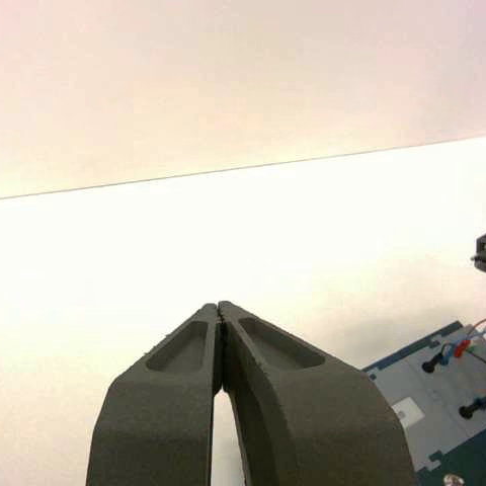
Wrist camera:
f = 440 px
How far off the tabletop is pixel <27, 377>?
It's 0.0 cm up.

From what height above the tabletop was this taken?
It's 56.3 cm up.

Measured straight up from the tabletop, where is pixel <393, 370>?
It's 9.2 cm up.

